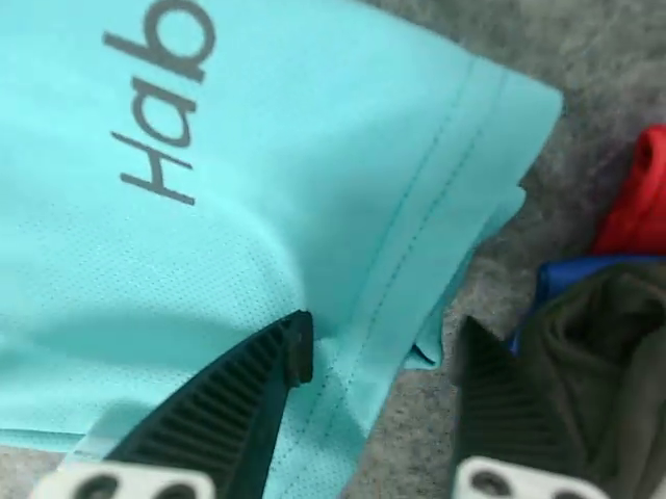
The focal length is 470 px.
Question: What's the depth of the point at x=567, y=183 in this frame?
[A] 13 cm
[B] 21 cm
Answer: [A]

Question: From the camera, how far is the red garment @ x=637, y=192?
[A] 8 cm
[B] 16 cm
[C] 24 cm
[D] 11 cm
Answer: [D]

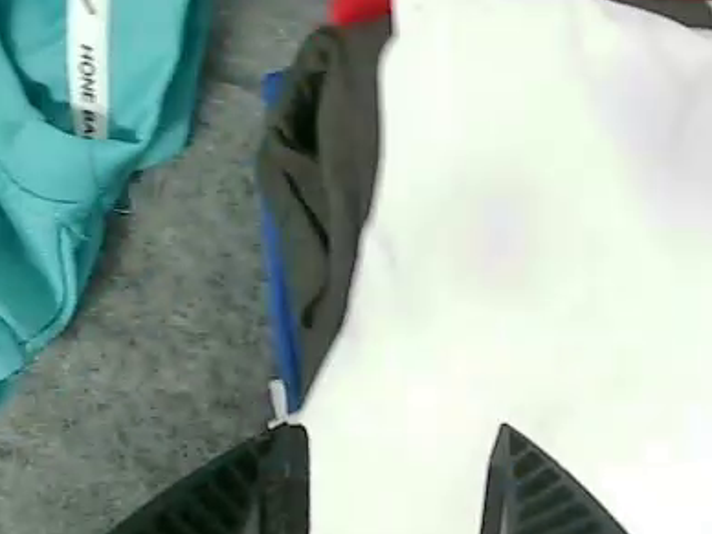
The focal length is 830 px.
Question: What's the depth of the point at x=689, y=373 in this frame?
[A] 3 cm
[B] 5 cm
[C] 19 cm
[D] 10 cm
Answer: [C]

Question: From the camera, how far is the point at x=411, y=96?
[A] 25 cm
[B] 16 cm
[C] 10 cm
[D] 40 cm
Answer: [B]

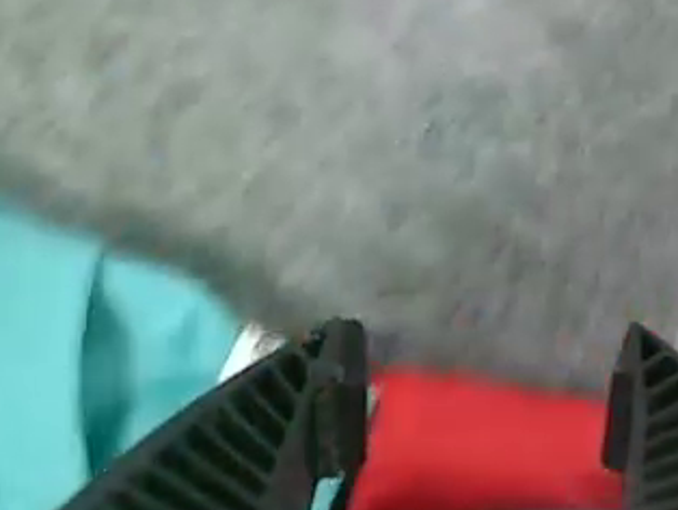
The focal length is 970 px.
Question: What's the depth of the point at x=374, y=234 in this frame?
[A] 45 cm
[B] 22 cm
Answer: [B]

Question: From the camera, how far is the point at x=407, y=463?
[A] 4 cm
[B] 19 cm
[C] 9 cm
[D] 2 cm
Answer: [B]

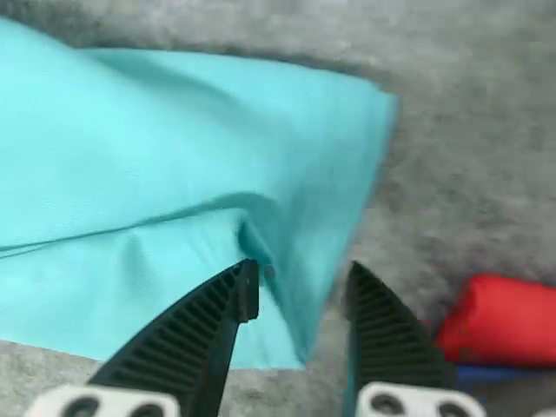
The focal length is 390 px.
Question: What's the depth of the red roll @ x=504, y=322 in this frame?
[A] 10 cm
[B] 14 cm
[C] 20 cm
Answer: [B]

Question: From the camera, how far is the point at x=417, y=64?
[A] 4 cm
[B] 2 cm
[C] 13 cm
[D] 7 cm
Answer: [C]

